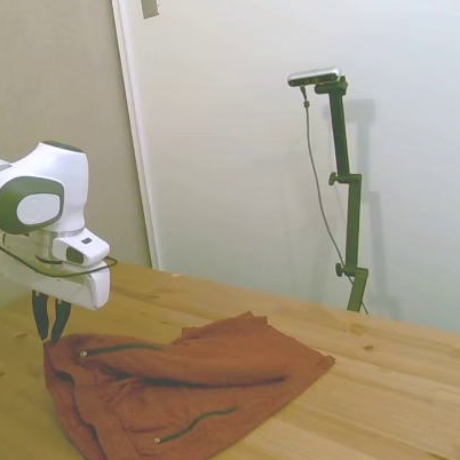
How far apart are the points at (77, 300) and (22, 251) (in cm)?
12.7
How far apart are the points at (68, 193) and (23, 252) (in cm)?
15.2
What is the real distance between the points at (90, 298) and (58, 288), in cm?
6.2
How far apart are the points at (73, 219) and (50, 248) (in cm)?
5.8
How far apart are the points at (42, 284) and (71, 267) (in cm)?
8.0
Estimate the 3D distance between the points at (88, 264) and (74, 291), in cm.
6.7
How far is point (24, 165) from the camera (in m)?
0.63
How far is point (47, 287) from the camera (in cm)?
74.6
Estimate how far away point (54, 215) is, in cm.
65.1
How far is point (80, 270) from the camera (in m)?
0.70
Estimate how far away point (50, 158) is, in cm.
65.3
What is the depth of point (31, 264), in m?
0.75
